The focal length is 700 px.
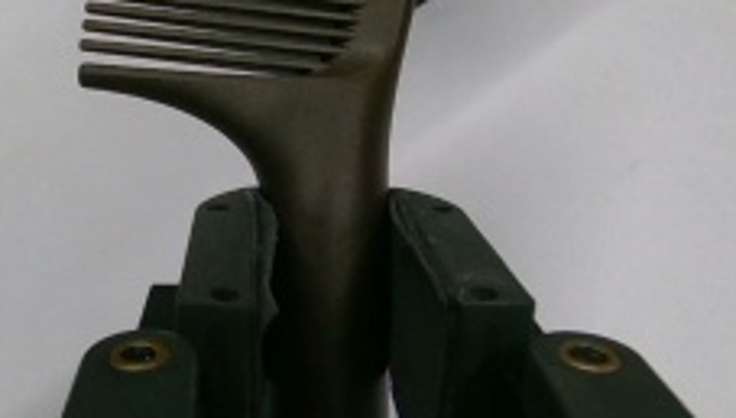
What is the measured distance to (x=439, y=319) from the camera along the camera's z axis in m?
0.08

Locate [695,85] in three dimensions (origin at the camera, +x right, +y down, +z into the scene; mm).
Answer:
(103, -39, 241)

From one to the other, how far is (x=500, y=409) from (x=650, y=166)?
0.517 ft

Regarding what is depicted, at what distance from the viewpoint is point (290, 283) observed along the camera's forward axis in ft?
0.33

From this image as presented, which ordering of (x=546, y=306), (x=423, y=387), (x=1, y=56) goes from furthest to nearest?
(x=1, y=56), (x=546, y=306), (x=423, y=387)

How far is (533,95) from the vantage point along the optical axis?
0.23 metres

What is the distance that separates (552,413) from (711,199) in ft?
0.55

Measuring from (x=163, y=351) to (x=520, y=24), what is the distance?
20.9 centimetres

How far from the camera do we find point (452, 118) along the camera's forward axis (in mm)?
220

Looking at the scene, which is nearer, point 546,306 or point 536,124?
point 546,306

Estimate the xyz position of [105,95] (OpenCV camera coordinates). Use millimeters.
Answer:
(-81, -35, 211)

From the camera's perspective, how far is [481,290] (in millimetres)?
80

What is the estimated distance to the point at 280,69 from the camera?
106 millimetres

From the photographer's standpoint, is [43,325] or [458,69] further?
[458,69]

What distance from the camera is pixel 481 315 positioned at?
7.7 centimetres

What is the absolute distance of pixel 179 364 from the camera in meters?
0.07

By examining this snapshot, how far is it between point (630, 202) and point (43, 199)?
16.4cm

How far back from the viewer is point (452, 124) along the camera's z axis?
0.718ft

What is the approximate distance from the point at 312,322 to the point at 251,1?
4.8 centimetres

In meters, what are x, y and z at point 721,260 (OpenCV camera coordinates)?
(0.093, 0.014, 0.201)

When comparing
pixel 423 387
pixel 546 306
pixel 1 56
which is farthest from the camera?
pixel 1 56
